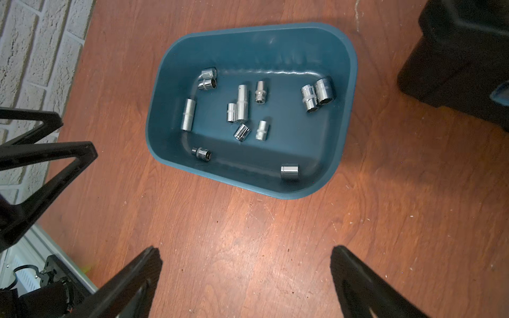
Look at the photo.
**Give the two-axis move, ignoring depth, that centers the gripper on the slim chrome socket seen at (x=188, y=115). Answer in centimeters.**
9.8 cm to the left, 1.6 cm up

**What lateral offset do the fingertips have to make up to be aligned with the long chrome socket seen at (x=242, y=103) (centimeters)?**
0.9 cm to the left

**How far forward until the jaws are level with the long chrome socket seen at (x=242, y=103) (centimeters)?**
19.1 cm

**Along the tool's pointing axis, how far past the tip is the slim chrome socket seen at (x=188, y=115) (centimeters)?**
22.0 cm

**My hand camera: how far up or down to the long chrome socket seen at (x=242, y=103) from my aim (centimeters)?**
4.0 cm up

